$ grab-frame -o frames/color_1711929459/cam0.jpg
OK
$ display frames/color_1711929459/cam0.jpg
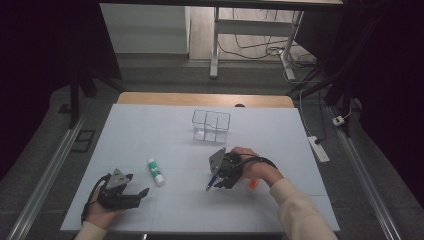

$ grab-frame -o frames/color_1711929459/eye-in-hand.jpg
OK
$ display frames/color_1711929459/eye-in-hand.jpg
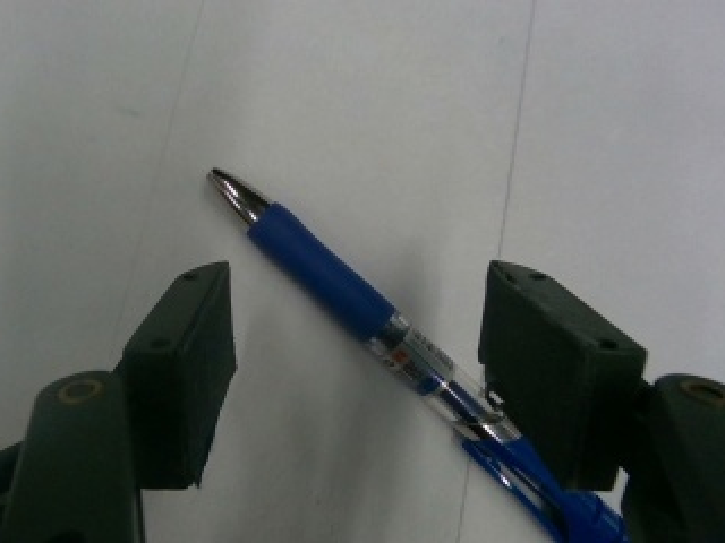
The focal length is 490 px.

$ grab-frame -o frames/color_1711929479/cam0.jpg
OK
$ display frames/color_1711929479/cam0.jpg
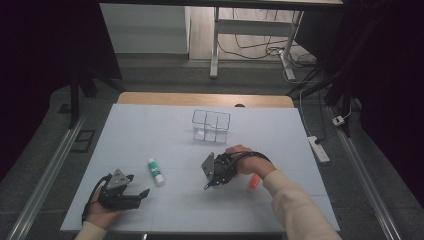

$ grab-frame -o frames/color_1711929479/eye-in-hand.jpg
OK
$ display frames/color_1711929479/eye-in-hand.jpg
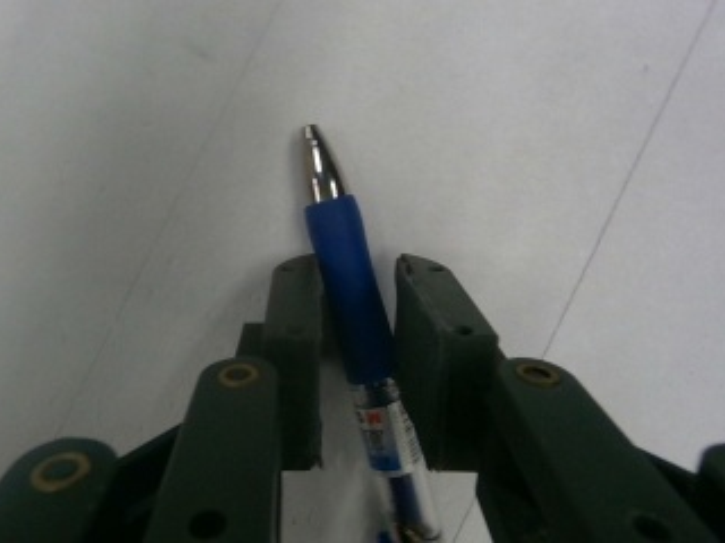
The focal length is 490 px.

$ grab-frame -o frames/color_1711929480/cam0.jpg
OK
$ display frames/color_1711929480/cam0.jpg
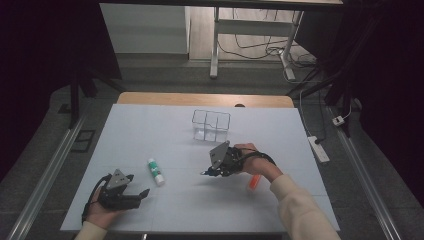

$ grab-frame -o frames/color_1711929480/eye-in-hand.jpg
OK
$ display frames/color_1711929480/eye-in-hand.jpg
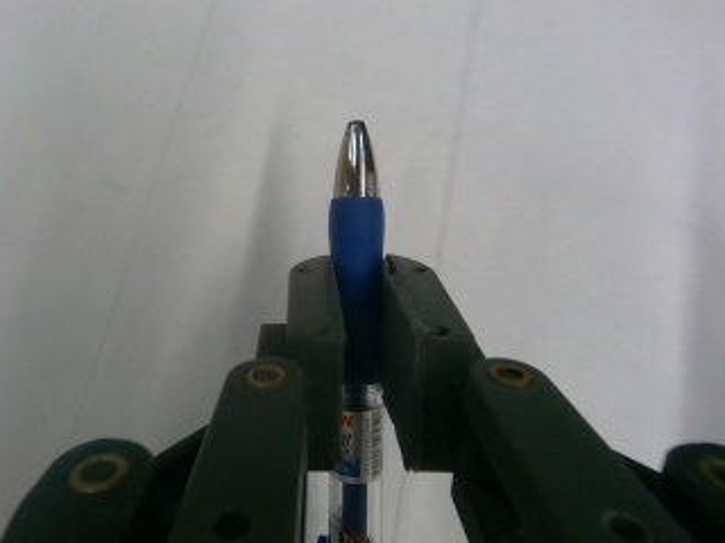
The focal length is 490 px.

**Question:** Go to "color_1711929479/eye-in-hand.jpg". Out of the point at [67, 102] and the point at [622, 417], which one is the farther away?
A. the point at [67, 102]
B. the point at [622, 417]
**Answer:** B.

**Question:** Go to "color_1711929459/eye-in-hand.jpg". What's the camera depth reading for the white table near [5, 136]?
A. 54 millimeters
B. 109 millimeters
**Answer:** B.

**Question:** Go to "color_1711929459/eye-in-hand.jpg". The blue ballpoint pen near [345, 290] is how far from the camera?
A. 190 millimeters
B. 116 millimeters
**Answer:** B.

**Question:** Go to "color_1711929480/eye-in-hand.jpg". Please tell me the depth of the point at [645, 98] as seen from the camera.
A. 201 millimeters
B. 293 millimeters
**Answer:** A.

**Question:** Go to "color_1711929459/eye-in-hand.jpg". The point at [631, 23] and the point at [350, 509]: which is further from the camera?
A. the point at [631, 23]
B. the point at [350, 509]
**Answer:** A.

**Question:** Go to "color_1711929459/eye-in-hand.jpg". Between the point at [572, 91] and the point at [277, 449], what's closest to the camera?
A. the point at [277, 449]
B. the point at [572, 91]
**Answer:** A.

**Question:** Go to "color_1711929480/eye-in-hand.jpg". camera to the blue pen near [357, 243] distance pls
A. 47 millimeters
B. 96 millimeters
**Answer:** B.

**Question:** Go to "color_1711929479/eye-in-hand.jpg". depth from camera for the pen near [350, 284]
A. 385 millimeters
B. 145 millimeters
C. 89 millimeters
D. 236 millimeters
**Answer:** C.

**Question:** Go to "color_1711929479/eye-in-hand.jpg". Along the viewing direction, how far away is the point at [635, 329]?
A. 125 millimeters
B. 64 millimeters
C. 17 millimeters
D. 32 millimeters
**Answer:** A.

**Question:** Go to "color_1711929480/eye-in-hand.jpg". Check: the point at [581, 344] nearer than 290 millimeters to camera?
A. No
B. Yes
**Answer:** B.

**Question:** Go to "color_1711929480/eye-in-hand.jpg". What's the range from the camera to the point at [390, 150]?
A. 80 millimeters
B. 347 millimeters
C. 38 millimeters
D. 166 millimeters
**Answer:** D.

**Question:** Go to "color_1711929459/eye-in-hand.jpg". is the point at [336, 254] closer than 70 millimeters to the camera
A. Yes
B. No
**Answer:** B.

